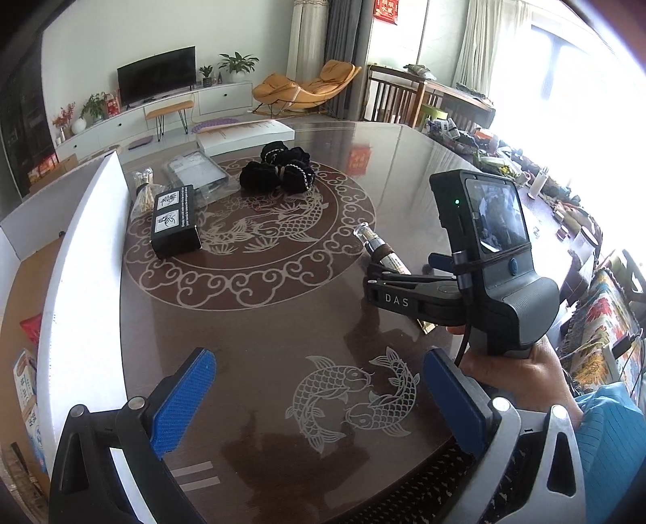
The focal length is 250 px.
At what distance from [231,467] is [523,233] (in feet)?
0.882

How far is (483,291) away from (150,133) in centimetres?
295.5

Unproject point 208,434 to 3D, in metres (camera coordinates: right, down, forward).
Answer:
(-0.081, 0.117, 0.149)

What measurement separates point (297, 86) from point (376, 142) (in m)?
1.527

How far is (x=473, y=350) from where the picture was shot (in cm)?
13.5

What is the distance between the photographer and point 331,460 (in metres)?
0.147

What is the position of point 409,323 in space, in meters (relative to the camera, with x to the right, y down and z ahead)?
(0.090, 0.043, 0.228)

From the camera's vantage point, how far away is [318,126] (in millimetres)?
576

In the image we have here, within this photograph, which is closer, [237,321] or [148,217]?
[237,321]

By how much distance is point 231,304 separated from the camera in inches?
8.78

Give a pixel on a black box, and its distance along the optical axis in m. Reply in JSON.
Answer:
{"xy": [175, 225], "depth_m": 0.236}

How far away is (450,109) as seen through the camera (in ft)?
7.594

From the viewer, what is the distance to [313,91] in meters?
1.677

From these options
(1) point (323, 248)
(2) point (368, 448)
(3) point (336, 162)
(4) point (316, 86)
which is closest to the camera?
(2) point (368, 448)

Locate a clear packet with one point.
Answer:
[197,174]

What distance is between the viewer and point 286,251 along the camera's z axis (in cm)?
27.2

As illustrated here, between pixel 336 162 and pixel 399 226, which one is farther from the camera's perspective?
pixel 336 162

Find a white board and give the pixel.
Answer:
(85, 258)

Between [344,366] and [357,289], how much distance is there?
8.3 cm

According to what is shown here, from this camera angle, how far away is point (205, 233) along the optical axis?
0.280 meters
